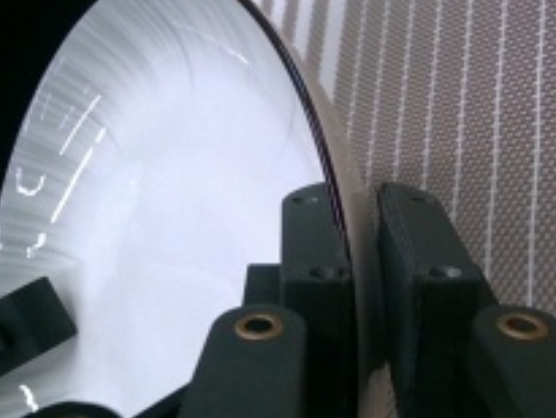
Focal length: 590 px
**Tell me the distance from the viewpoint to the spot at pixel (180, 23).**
15.8cm.

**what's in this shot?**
Dark gripper fingers are closed around the rim of a shiny white dish with a dark edge, next to a woven striped surface.

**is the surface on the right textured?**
Yes, it has a woven look with light stripes.

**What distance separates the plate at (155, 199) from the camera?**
18.2cm.

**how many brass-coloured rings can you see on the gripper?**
There are two brass-coloured rings.

